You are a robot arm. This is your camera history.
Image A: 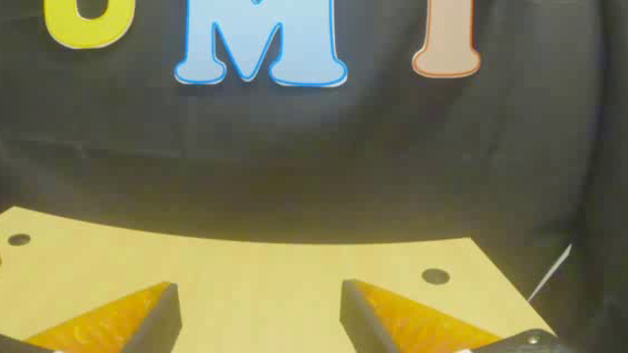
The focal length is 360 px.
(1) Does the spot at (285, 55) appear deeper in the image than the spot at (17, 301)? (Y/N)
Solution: Y
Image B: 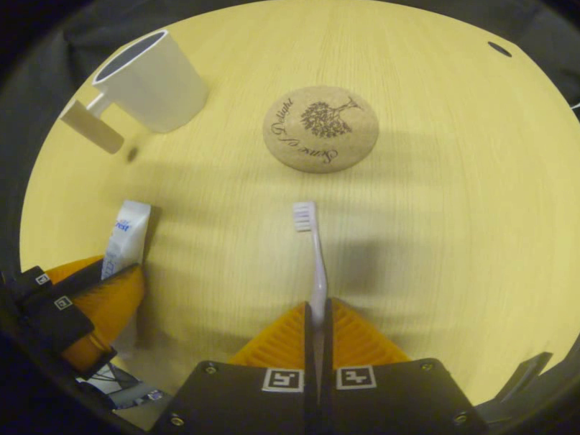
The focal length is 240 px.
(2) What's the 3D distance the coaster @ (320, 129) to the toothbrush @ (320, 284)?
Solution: 13.8 cm
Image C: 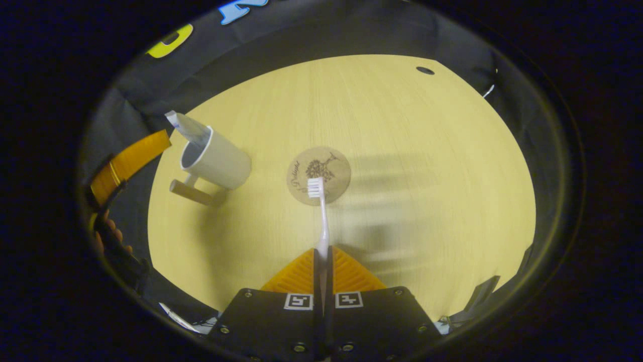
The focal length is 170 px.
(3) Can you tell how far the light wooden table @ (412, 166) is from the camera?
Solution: 21.5 cm
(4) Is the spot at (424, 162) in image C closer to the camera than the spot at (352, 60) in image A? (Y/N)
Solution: Y
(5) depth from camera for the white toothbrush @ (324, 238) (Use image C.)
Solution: 15.6 cm
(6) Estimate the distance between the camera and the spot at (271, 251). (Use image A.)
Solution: 65.3 cm
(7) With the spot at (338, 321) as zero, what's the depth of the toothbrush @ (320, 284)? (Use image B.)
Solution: 3.8 cm
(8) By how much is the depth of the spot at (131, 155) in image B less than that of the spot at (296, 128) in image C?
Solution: 7.1 cm
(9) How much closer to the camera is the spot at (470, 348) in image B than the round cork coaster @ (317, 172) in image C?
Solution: 11.6 cm
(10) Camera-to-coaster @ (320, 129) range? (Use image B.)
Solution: 17.7 cm
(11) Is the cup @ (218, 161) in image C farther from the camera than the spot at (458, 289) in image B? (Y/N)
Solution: Y
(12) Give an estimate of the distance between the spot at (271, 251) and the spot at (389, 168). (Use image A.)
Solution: 29.8 cm
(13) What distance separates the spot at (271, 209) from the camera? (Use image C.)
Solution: 24.0 cm
